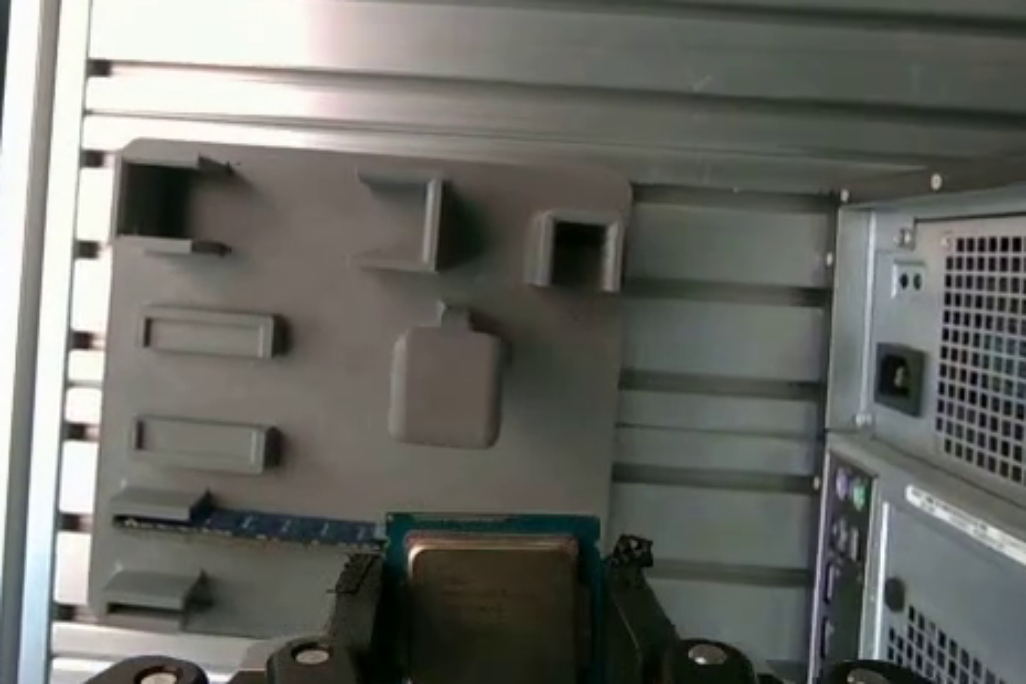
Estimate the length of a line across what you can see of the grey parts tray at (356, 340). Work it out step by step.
Actual size ~ 21.6 cm
Opposite edges: (107, 381), (614, 414)
Size in the image = sqrt((614 - 107)**2 + (414 - 381)**2) = 508 px
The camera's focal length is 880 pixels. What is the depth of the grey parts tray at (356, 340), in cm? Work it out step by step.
Distance = focal length * actual size / size in the image = 880 * 21.6 / 508 = 37.4 cm
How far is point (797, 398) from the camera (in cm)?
36.8
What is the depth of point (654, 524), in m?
0.37
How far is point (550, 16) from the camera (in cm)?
37.4
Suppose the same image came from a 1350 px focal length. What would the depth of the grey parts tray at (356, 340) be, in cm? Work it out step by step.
Distance = focal length * actual size / size in the image = 1350 * 21.6 / 508 = 57.4 cm
